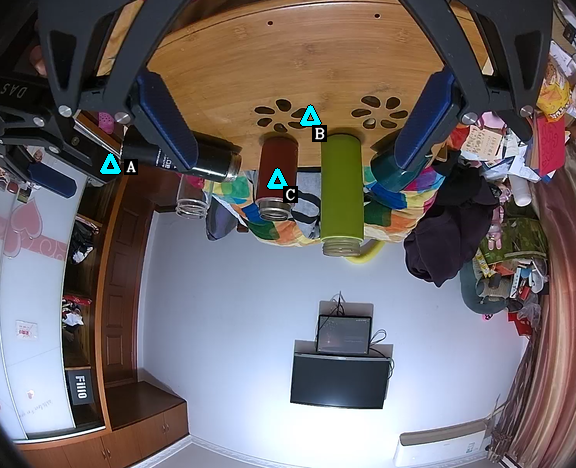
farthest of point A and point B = point B
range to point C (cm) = 35
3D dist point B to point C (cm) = 11
